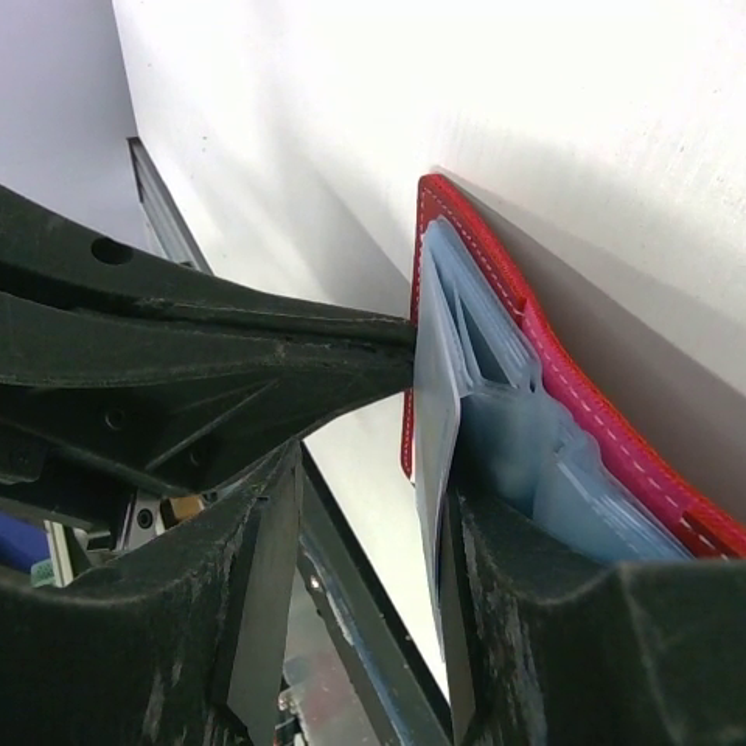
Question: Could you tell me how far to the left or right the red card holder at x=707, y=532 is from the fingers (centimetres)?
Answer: right by 4.7 cm

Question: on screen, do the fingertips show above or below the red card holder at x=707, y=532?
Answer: above

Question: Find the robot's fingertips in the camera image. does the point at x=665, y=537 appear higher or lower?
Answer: lower

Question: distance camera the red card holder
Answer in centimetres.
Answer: roughly 7.9 cm

